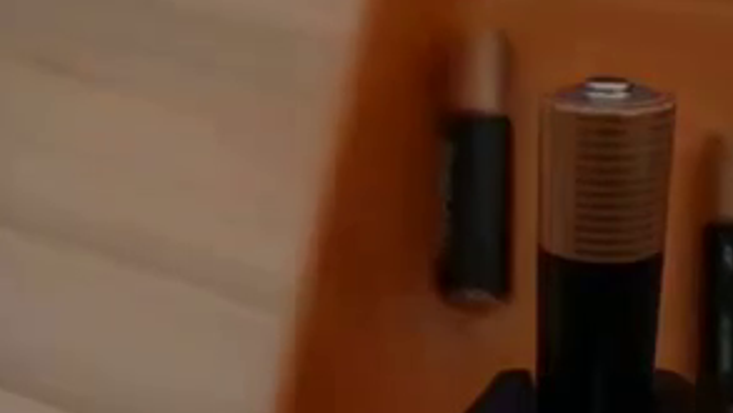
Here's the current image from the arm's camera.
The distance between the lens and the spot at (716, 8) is one hundred fifty-five millimetres.
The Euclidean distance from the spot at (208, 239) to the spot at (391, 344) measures forty-two millimetres.
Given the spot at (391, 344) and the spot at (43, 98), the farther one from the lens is the spot at (43, 98).
